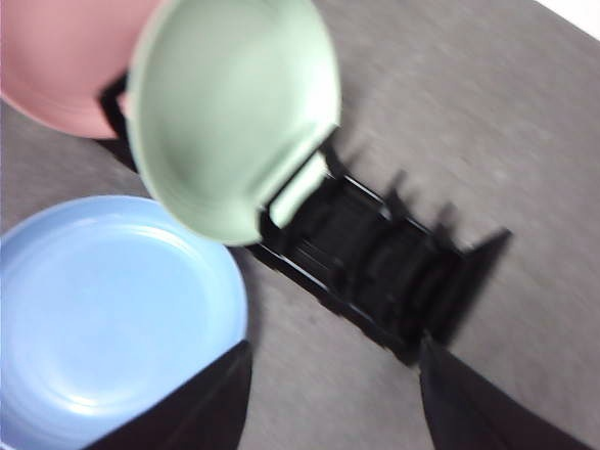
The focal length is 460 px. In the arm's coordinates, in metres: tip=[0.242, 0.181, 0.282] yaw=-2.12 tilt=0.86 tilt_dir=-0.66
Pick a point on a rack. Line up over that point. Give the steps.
Rack: at (388, 266)
Spot straight below the gripper: (290, 441)
Gap right in the picture: about 0.080 m
Gap up in the picture: about 0.144 m
Picture right, in the arm's axes = (cos(yaw), sin(yaw)) = (cos(-2.12), sin(-2.12)) = (-0.522, -0.853)
Picture up, in the arm's axes = (-sin(yaw), cos(yaw)) = (0.853, -0.522)
Move = gap right * picture right + gap up * picture up = 0.080 * (-0.522, -0.853) + 0.144 * (0.853, -0.522) = (0.081, -0.143) m
Target = tip + move = (0.242, 0.181) + (0.081, -0.143) = (0.323, 0.038) m
Length of the move = sqrt(0.081^2 + (-0.143)^2) = 0.164 m
Lined up before moving (within 0.02 m)? 0.164 >= 0.02, so no
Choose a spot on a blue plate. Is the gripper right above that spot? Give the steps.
Blue plate: at (113, 318)
Spot straight below the gripper: (290, 441)
Gap right in the picture: about -0.143 m
Gap up in the picture: about 0.085 m
Picture right, in the arm's axes = (cos(yaw), sin(yaw)) = (cos(-2.12), sin(-2.12)) = (-0.522, -0.853)
Picture up, in the arm's axes = (-sin(yaw), cos(yaw)) = (0.853, -0.522)
Move = gap right * picture right + gap up * picture up = -0.143 * (-0.522, -0.853) + 0.085 * (0.853, -0.522) = (0.147, 0.078) m
Target = tip + move = (0.242, 0.181) + (0.147, 0.078) = (0.389, 0.259) m
Length of the move = sqrt(0.147^2 + 0.078^2) = 0.166 m
Lined up (within 0.02 m)? 0.166 >= 0.02, so no
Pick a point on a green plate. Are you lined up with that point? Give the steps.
Green plate: at (236, 102)
Spot straight below the gripper: (290, 441)
Gap right in the picture: about -0.061 m
Gap up in the picture: about 0.237 m
Picture right, in the arm's axes = (cos(yaw), sin(yaw)) = (cos(-2.12), sin(-2.12)) = (-0.522, -0.853)
Picture up, in the arm's axes = (-sin(yaw), cos(yaw)) = (0.853, -0.522)
Move = gap right * picture right + gap up * picture up = -0.061 * (-0.522, -0.853) + 0.237 * (0.853, -0.522) = (0.234, -0.072) m
Target = tip + move = (0.242, 0.181) + (0.234, -0.072) = (0.476, 0.109) m
Length of the move = sqrt(0.234^2 + (-0.072)^2) = 0.245 m
Lined up (within 0.02 m)? 0.245 >= 0.02, so no
